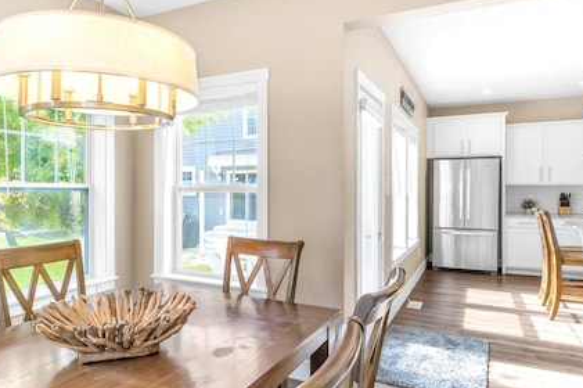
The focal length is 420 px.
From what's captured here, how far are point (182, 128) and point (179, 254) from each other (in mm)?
980

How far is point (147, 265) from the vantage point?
3.26m

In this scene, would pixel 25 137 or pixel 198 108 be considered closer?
pixel 25 137

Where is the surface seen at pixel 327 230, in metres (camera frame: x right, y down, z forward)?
(0.22, 0.23, 2.69)

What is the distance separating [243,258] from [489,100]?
5537 millimetres

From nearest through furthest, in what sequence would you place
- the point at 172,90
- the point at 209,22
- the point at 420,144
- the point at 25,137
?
the point at 172,90, the point at 25,137, the point at 209,22, the point at 420,144

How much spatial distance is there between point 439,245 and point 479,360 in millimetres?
3866

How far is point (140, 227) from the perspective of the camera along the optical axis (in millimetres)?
3288

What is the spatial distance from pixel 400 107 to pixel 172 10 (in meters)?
2.68

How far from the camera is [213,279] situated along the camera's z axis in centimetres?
309

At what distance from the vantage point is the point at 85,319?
1.36 meters

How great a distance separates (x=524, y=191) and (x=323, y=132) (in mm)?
5776

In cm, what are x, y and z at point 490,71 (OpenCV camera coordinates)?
(231, -144, 528)

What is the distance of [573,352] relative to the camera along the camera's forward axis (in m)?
3.59

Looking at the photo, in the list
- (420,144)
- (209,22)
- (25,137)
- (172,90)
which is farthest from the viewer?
(420,144)

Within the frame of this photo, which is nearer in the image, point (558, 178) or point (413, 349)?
point (413, 349)

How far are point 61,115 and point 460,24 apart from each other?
3.36m

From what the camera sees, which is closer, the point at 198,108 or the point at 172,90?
the point at 172,90

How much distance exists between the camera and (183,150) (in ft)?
10.6

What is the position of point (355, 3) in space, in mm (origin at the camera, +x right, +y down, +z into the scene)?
(373, -1148, 2632)

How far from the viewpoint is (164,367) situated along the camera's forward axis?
1.22 m

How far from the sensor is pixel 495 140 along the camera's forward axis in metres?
6.86

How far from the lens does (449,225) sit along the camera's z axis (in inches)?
274
